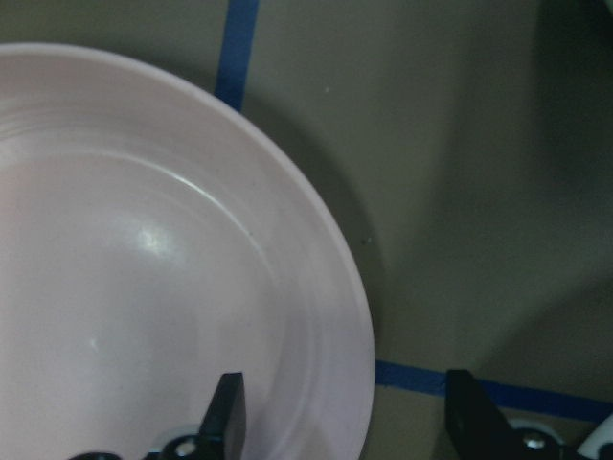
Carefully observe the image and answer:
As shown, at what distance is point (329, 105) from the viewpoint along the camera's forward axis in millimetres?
152

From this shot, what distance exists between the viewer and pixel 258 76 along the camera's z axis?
0.151 meters

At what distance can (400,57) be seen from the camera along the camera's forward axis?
0.149 metres

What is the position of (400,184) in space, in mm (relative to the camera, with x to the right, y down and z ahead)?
(32, -16, 157)

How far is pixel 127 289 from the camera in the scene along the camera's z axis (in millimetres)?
164

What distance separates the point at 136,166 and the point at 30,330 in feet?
0.249

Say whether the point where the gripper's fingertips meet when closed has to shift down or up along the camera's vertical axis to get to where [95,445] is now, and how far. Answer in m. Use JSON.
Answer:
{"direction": "down", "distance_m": 0.027}

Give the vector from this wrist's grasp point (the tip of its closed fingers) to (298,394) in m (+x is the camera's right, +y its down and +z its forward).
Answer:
(-0.016, 0.003, 0.004)

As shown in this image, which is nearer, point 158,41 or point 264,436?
point 158,41

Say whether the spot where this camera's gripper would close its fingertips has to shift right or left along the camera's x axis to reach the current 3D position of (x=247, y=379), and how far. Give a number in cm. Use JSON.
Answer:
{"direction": "left", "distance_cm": 3.6}

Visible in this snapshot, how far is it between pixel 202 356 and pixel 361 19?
5.22 inches

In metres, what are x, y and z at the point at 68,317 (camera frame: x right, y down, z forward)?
(-0.091, 0.033, 0.166)

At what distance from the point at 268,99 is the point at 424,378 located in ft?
0.389

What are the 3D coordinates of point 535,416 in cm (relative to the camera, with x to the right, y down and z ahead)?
(8.8, 7.3, 17.2)

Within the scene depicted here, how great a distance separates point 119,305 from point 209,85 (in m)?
0.087

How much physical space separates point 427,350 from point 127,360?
0.114 meters

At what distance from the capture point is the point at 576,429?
173mm

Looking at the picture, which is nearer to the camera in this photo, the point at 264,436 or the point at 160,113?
the point at 160,113

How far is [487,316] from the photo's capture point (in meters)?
0.165

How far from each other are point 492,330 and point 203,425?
0.109 meters

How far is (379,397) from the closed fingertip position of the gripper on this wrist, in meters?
0.020

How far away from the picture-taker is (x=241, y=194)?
0.155m

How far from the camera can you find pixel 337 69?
0.492 feet

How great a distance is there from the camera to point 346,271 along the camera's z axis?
149mm

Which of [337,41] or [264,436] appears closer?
[337,41]
